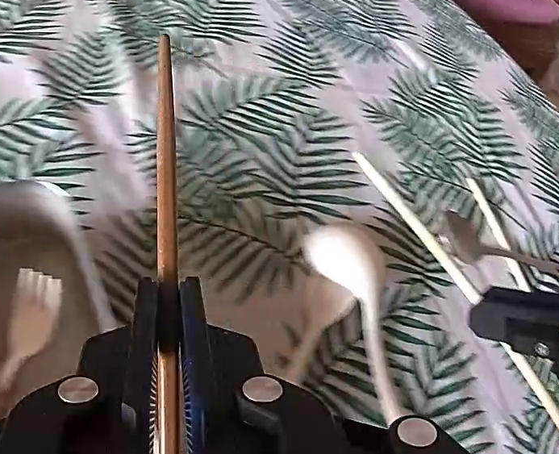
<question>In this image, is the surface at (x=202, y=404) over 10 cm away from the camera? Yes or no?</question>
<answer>No.</answer>
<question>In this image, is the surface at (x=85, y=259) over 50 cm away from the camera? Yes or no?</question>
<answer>No.</answer>
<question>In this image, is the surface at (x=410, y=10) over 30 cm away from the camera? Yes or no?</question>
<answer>Yes.</answer>
